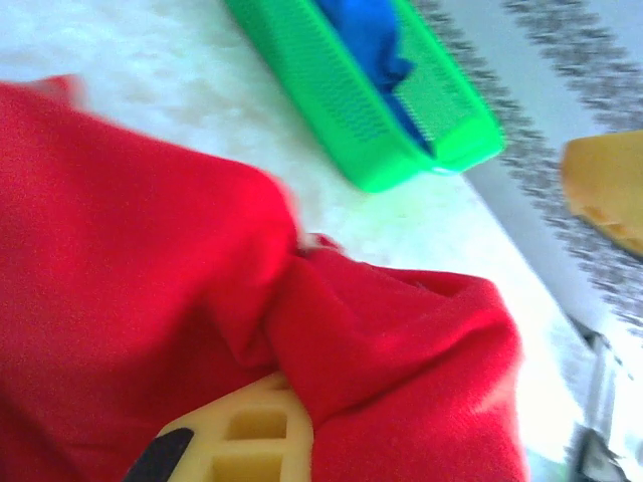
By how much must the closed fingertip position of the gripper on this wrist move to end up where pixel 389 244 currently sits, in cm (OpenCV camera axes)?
(7.8, -3.4, 32.7)

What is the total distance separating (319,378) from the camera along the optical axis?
0.07 m

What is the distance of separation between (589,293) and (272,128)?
0.56m

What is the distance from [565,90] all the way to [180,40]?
52.1cm

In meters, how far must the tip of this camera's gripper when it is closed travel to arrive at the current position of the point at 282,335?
0.02

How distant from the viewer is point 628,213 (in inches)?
6.14

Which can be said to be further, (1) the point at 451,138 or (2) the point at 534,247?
(2) the point at 534,247

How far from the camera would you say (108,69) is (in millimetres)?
319

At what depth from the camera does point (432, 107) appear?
0.55 metres

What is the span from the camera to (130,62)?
0.34 metres

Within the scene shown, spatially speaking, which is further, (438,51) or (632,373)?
(632,373)

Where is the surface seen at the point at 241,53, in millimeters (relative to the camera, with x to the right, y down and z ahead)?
(-81, -211, 435)

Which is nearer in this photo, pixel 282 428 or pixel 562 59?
pixel 282 428

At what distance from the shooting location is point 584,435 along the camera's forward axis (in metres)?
0.46

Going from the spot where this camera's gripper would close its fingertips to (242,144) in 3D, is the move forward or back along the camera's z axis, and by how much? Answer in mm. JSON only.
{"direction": "forward", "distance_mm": 273}

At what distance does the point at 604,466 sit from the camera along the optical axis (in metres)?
0.44

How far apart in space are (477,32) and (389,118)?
38.9cm

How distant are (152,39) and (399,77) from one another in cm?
32.5

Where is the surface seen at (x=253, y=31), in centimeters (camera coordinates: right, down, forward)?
(-6.8, -23.6, 43.6)

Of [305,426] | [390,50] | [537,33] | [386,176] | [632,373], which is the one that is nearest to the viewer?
[305,426]

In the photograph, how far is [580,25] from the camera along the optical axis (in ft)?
1.73

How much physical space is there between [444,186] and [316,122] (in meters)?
0.23

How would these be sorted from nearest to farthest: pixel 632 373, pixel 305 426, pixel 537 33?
pixel 305 426
pixel 537 33
pixel 632 373

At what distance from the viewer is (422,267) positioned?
435 mm

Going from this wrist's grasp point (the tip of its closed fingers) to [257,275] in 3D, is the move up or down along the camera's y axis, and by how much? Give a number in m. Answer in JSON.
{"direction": "up", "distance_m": 0.027}

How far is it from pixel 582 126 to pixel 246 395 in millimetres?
655

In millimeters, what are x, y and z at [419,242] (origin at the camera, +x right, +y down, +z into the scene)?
(121, -2, 456)
